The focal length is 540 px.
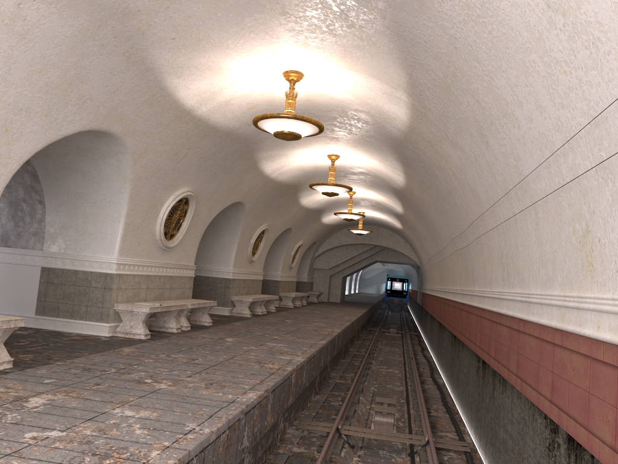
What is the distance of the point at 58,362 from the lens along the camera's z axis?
19.4 ft

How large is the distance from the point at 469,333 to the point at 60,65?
22.9ft

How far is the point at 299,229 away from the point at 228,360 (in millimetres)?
13285

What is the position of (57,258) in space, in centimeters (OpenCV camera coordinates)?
(-403, 43, 859)

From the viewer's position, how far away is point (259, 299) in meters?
15.0

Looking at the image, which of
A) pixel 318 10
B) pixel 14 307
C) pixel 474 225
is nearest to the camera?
pixel 318 10

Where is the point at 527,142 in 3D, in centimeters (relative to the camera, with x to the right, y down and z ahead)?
(173, -71, 425)

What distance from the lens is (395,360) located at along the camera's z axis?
16597mm

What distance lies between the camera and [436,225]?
12493 mm

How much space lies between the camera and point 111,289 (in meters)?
8.39

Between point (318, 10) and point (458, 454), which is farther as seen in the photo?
point (458, 454)

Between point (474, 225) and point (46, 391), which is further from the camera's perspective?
point (474, 225)

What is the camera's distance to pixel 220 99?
8064mm

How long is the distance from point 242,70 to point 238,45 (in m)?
0.74

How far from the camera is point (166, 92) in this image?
23.5ft

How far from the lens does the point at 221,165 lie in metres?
10.4

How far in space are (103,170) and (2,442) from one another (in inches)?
213

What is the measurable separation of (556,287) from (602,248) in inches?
39.0

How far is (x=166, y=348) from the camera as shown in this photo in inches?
299

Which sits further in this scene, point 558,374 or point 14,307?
point 14,307

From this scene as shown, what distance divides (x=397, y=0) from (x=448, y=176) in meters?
3.87

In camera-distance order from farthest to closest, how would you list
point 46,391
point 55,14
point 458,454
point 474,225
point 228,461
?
point 474,225, point 458,454, point 55,14, point 46,391, point 228,461

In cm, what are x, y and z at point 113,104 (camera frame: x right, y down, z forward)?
(-244, -158, 667)
